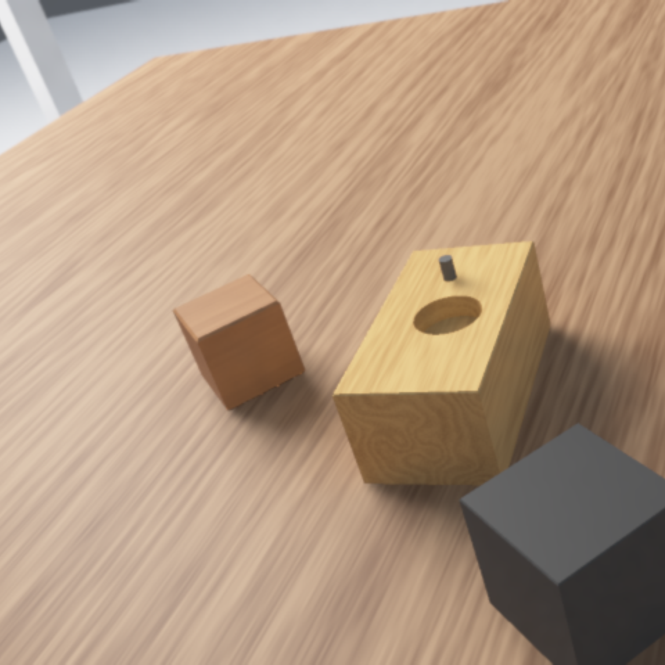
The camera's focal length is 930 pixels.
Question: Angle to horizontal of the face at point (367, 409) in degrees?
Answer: 90°

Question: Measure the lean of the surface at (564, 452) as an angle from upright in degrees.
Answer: 90°

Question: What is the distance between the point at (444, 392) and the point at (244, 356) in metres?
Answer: 0.105m

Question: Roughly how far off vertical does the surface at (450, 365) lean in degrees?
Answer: 90°

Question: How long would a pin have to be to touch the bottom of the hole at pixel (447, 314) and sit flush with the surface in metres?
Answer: 0.008m

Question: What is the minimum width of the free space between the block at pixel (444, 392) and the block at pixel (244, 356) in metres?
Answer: 0.045m

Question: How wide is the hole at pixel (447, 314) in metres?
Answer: 0.023m

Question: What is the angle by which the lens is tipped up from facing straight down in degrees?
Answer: 61°

